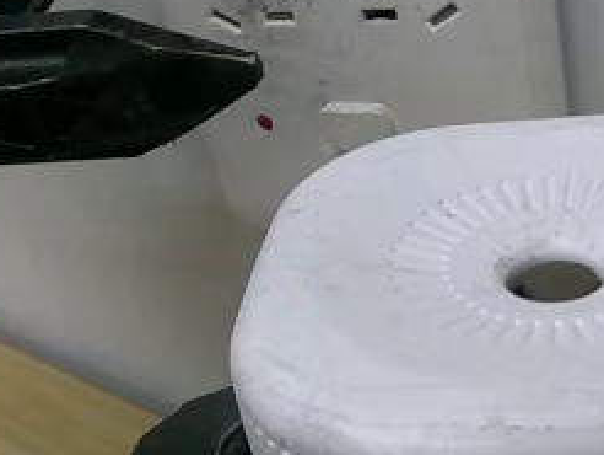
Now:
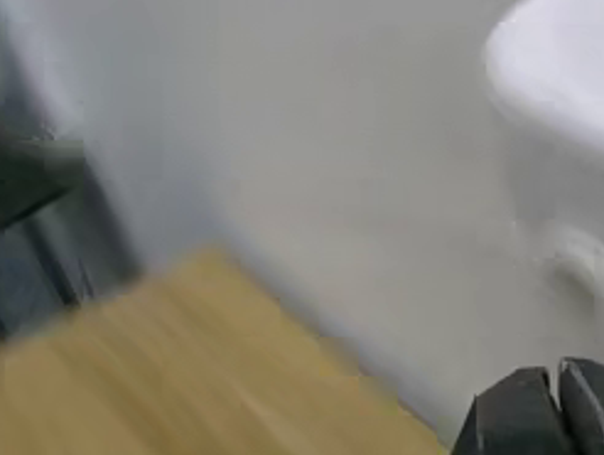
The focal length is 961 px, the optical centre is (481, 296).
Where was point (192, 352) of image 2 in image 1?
out of view
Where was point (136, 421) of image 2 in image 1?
out of view
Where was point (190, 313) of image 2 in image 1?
out of view
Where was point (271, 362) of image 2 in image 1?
out of view
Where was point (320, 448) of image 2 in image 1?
out of view
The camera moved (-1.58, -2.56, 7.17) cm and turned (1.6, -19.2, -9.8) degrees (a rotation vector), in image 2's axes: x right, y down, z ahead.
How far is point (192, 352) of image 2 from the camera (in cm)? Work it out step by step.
Match in image 1: out of view, so can't triangulate
Estimated depth ≈ 52.3 cm
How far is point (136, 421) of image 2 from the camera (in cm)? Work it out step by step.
Match in image 1: out of view, so can't triangulate
Estimated depth ≈ 48.2 cm
